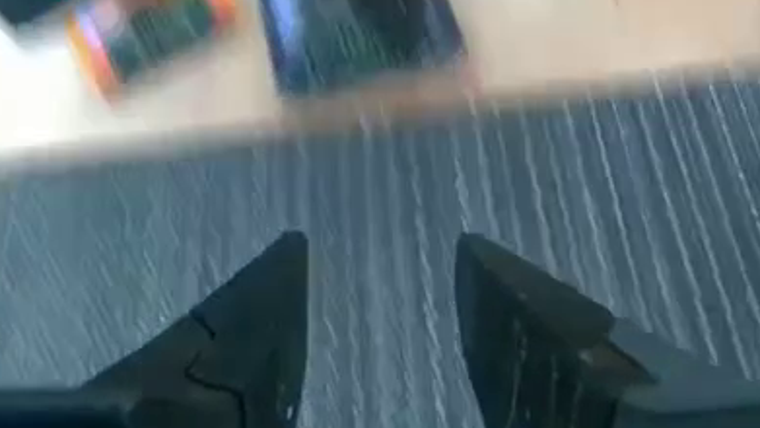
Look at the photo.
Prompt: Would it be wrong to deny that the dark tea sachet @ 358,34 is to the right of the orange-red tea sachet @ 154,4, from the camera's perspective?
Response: Yes

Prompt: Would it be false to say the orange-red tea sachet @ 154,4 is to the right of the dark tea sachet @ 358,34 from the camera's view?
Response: Yes

